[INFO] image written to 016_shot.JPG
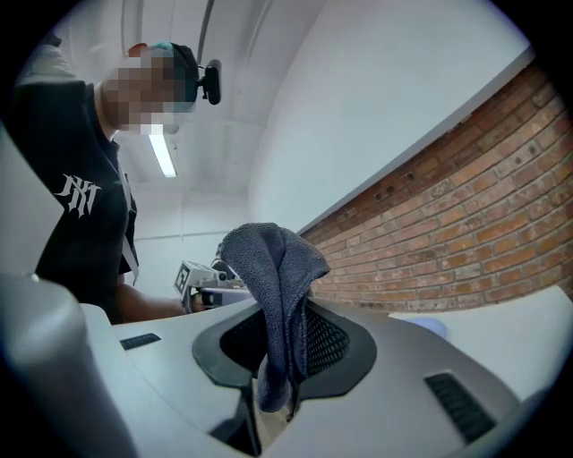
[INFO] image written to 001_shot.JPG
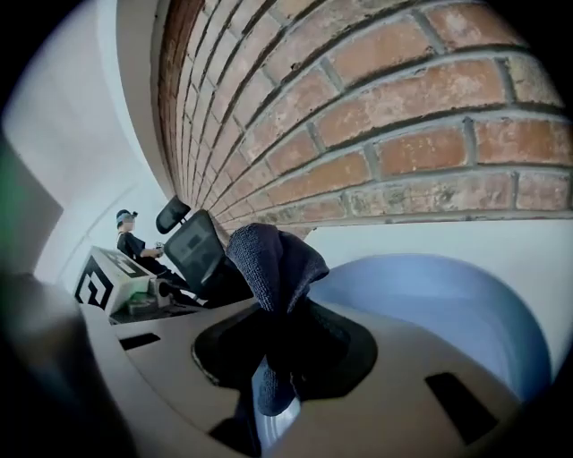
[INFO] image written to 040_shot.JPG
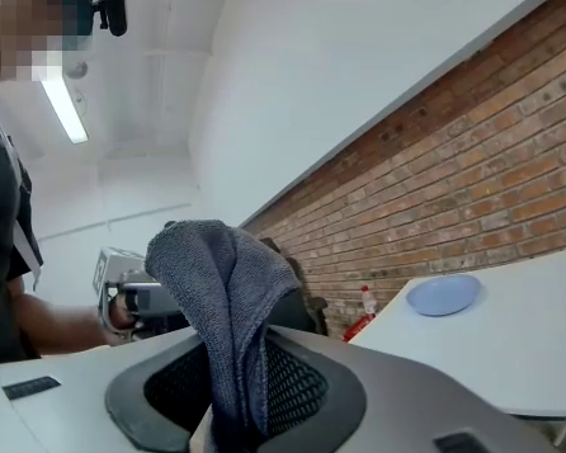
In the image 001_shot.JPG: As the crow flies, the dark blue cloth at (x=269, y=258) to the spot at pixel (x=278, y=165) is 0.2 m.
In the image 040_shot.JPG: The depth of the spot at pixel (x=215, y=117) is 1.7 m.
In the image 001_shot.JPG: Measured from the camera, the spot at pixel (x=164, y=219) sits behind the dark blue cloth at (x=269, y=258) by 0.7 m.
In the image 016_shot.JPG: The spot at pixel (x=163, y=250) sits 1.9 m from the camera.
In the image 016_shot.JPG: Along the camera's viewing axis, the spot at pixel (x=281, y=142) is 1.3 m out.
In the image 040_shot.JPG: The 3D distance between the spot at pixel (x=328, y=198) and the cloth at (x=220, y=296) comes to 1.1 m.
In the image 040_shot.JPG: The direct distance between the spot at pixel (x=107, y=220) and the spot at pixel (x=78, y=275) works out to 0.8 m.
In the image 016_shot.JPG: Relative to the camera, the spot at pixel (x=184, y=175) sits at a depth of 2.1 m.
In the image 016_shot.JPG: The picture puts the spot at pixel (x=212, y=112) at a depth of 1.3 m.
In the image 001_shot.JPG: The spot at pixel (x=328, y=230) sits 0.3 m from the camera.
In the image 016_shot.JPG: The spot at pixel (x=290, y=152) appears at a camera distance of 1.1 m.
